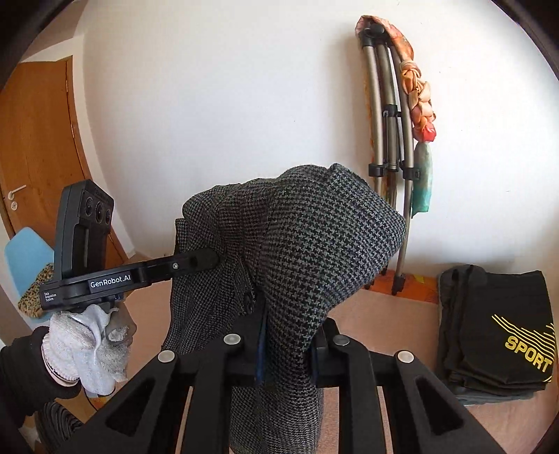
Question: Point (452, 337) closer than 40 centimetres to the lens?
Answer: yes

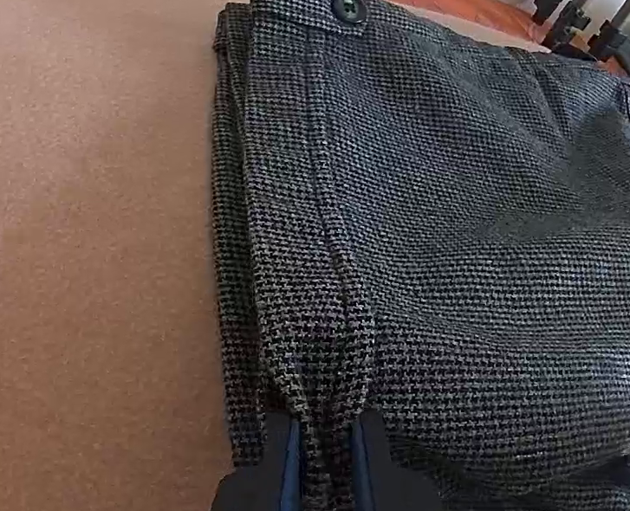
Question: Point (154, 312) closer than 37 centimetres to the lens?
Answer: yes

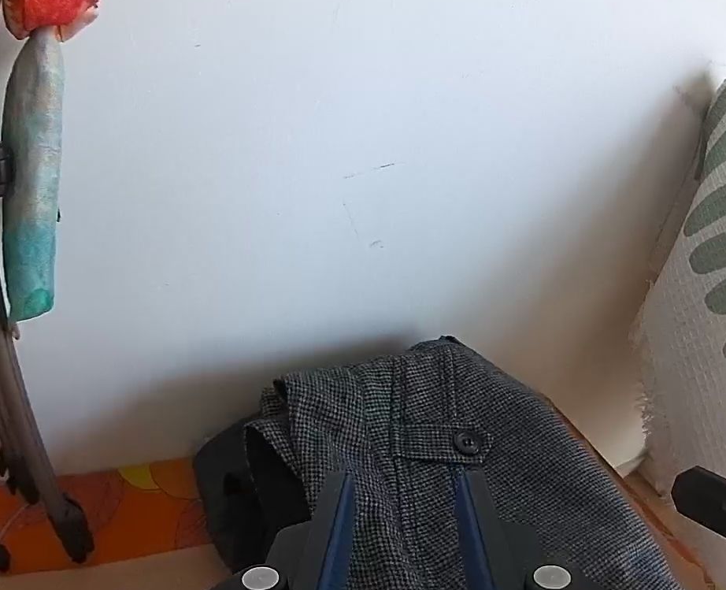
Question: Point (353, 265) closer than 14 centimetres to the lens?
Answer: no

